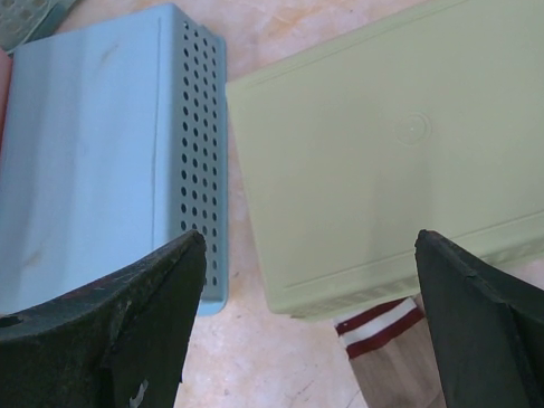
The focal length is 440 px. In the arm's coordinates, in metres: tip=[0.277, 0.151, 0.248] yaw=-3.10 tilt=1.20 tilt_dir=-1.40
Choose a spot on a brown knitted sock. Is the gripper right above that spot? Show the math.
Brown knitted sock: pixel (387, 338)
Where the gripper would land: (382, 277)
Offset right in the image ≈ -0.011 m
Offset up in the image ≈ -0.041 m
Image right, in the arm's axes = (cos(yaw), sin(yaw)) = (cos(-3.10), sin(-3.10)) = (-0.999, -0.042)
Image up, in the arm's axes = (-sin(yaw), cos(yaw)) = (0.042, -0.999)
Move = offset right × image right + offset up × image up = -0.011 × (-0.999, -0.042) + (-0.041) × (0.042, -0.999) = (0.009, 0.041) m
New position = tip + move = (0.277, 0.151) + (0.009, 0.041) = (0.286, 0.192) m
Distance to move = √(0.009² + 0.041²) = 0.042 m
Lined up (within 0.02 m)? 0.042 ≥ 0.02, so no
